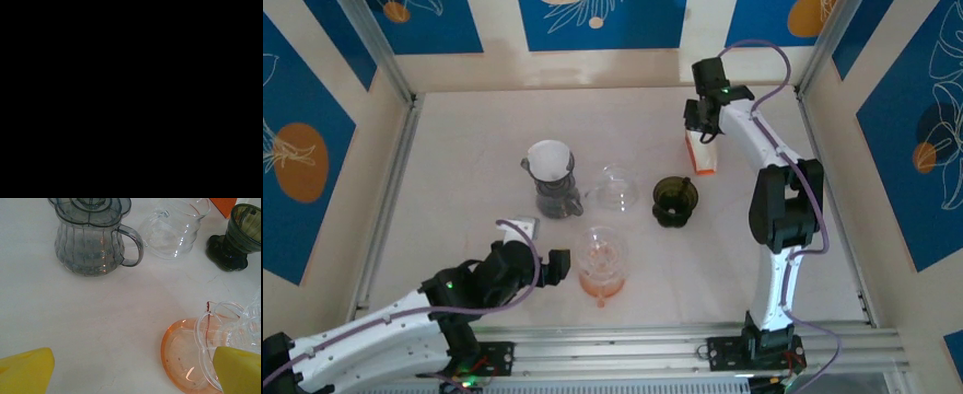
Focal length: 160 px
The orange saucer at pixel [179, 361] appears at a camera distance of 22.7 centimeters.
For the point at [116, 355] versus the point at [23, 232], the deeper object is the point at [23, 232].
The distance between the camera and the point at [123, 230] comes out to 19.9 centimeters.
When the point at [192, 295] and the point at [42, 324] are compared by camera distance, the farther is the point at [192, 295].
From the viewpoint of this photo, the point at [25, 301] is 22.0 centimeters away.
